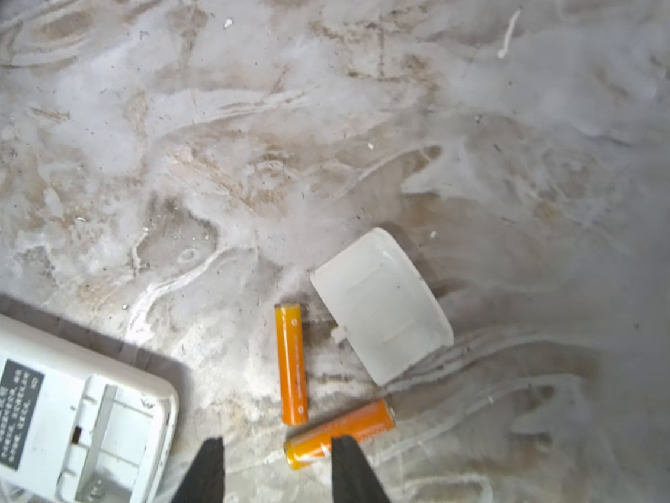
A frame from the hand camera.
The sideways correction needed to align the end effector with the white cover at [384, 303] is 4 centimetres right.
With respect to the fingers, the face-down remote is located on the left.
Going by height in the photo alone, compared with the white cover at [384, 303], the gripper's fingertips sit lower.
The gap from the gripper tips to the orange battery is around 6 centimetres.
